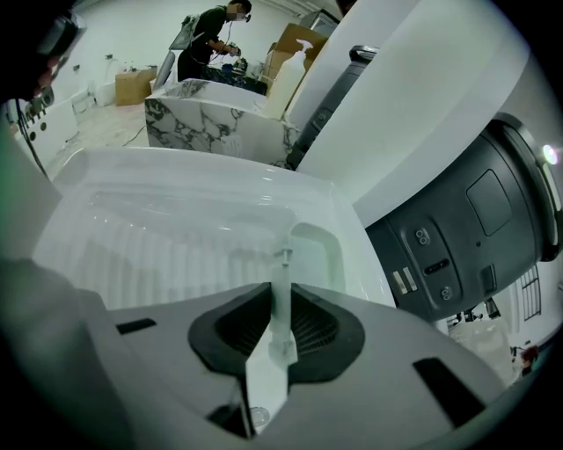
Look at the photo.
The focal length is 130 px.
Of the two, the spot at pixel (x=338, y=225) and the spot at pixel (x=306, y=148), the one nearest the camera is the spot at pixel (x=338, y=225).
Of the two, the spot at pixel (x=221, y=122) and the spot at pixel (x=247, y=145), the one nearest the camera is the spot at pixel (x=221, y=122).
Of the two, the spot at pixel (x=267, y=293) and the spot at pixel (x=247, y=167), the one nearest the camera is the spot at pixel (x=267, y=293).
The segment joining the spot at pixel (x=247, y=145) and the spot at pixel (x=306, y=148) has a length of 52.9 centimeters.
The image puts the spot at pixel (x=263, y=193) at a depth of 18.1 centimeters.
From the spot at pixel (x=263, y=193) to the spot at pixel (x=267, y=293) it is 12.6 centimeters.
